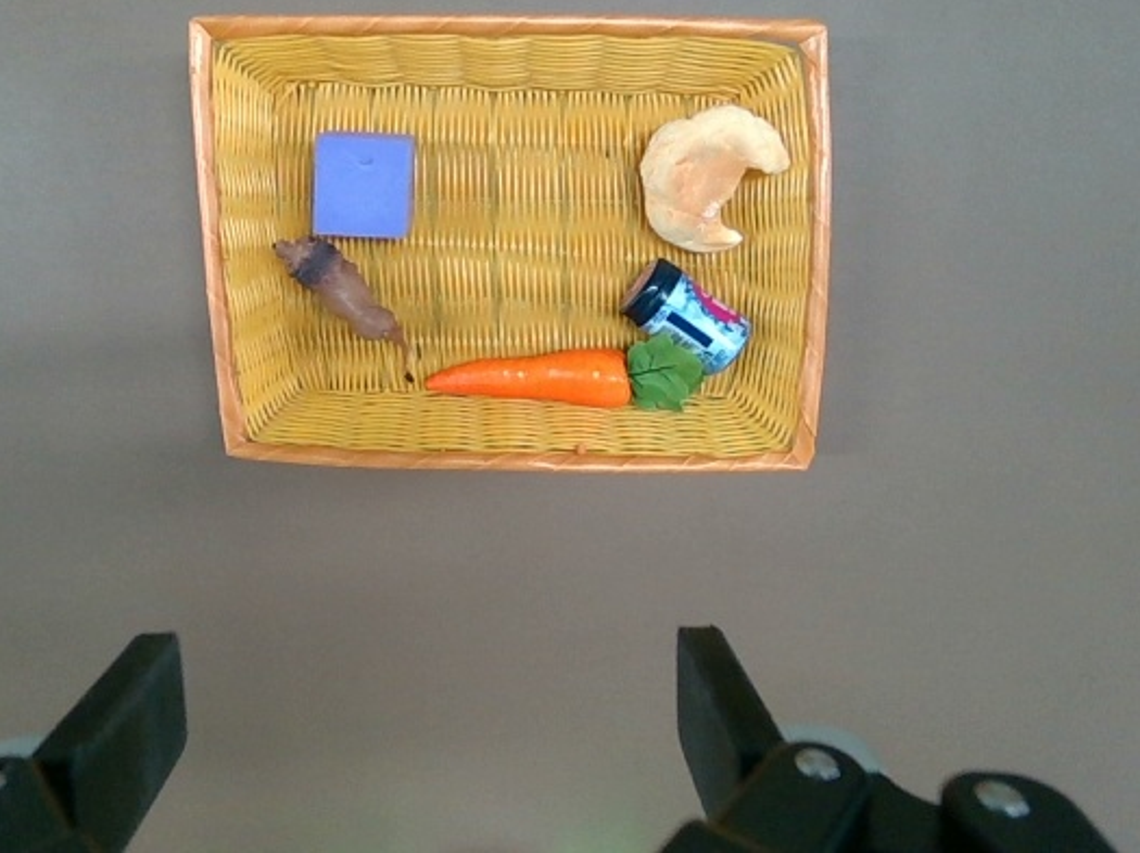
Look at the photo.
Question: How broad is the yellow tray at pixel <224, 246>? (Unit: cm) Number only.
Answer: 39.2

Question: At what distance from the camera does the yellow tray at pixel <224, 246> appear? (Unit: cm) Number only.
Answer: 53.6

